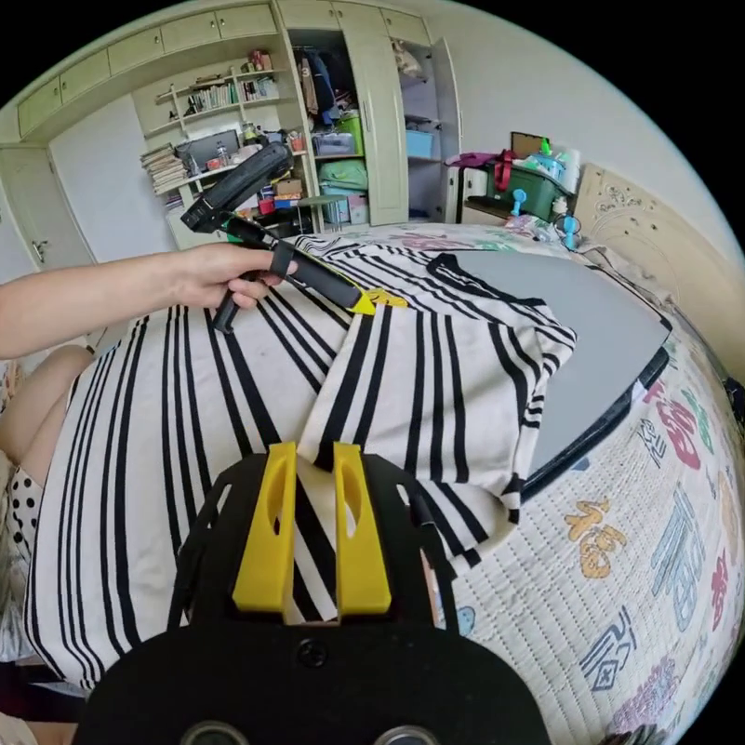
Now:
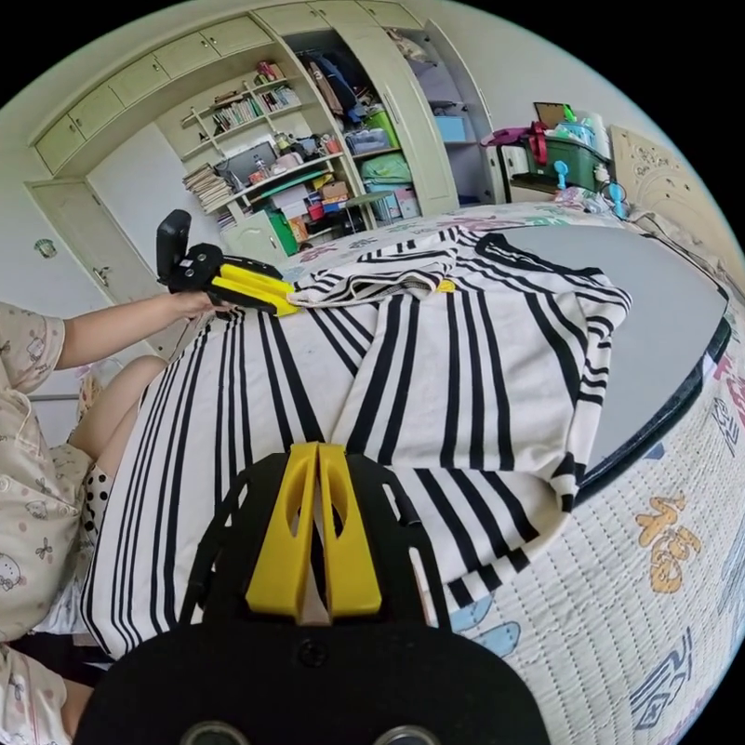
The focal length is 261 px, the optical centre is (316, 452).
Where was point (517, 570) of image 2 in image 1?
[471, 566]
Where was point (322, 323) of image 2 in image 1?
[274, 324]
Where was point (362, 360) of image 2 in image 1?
[317, 368]
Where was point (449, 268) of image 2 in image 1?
[401, 284]
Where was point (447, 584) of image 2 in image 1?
hidden
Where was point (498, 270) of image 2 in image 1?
[448, 292]
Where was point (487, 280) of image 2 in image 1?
[438, 301]
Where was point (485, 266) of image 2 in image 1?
[435, 287]
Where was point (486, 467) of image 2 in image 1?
[444, 479]
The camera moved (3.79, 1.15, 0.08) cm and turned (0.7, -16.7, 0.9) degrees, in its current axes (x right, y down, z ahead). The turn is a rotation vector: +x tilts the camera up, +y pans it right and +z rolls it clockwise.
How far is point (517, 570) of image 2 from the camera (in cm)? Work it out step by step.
In image 1: (471, 566)
Lens distortion: too large to triangulate
Depth ≈ 13.5 cm
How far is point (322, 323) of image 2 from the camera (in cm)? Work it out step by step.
In image 1: (274, 324)
Lens distortion: too large to triangulate
Depth ≈ 43.3 cm
